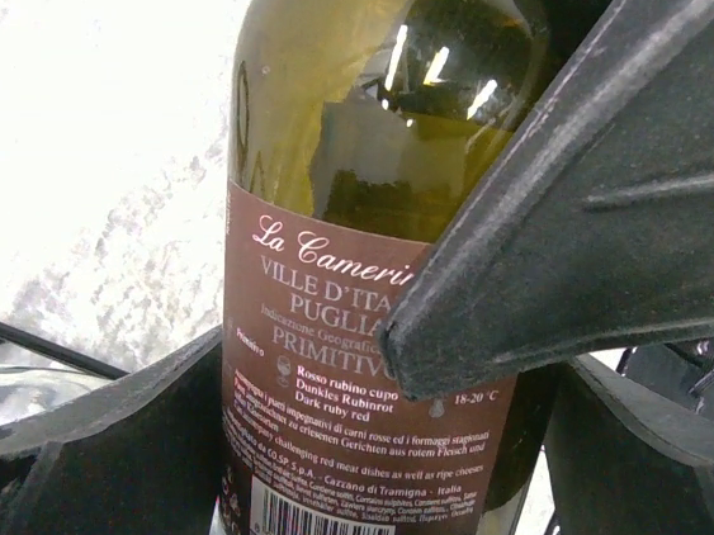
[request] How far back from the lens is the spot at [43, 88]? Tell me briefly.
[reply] The depth is 0.389 metres.
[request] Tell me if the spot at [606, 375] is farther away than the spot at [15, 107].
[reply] No
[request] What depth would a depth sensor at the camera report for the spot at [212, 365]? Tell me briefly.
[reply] It's about 0.126 metres away.
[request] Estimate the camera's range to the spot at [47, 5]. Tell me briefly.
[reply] That's 0.410 metres.
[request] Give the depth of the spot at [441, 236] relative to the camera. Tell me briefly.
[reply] Roughly 0.076 metres.
